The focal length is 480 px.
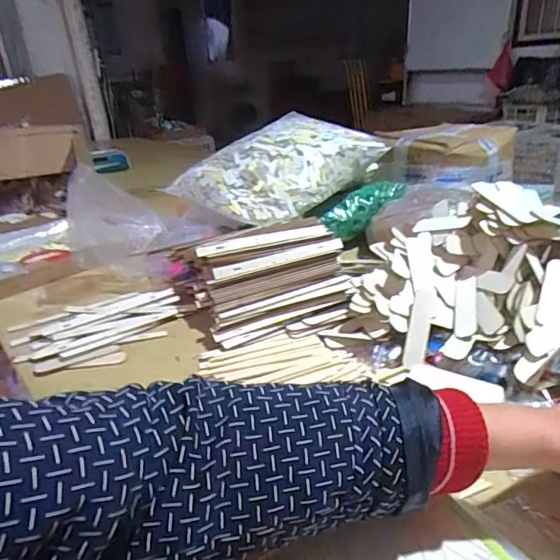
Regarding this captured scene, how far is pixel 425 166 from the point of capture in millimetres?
1008

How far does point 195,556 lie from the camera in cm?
26.0

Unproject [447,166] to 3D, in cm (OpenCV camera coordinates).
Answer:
(35.4, -23.9, 100.8)

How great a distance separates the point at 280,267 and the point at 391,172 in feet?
1.63

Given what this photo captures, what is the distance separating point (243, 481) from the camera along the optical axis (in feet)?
0.90

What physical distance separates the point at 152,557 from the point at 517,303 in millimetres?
485

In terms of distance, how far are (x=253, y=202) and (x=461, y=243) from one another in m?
0.35

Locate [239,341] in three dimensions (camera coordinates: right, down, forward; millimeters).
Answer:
(-53, 82, 641)

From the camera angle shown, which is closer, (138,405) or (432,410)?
(138,405)

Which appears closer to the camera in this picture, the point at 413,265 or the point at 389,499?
the point at 389,499

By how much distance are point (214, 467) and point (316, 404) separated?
76 mm

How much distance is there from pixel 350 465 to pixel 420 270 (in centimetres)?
39.0

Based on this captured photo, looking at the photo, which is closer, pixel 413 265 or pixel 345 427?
pixel 345 427

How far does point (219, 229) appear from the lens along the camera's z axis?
839mm

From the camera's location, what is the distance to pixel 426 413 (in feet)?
1.00

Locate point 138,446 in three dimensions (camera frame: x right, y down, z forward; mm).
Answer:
(-75, 89, 258)

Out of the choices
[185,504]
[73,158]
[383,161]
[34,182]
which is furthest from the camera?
[34,182]

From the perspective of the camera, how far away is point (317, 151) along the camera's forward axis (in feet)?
2.87

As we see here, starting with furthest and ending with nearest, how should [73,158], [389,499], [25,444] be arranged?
1. [73,158]
2. [389,499]
3. [25,444]

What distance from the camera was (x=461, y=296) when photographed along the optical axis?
61.0 centimetres

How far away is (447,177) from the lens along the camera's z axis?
3.348 ft

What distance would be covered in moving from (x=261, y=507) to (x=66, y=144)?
3.896 ft

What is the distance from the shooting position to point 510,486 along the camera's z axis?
1.341 ft
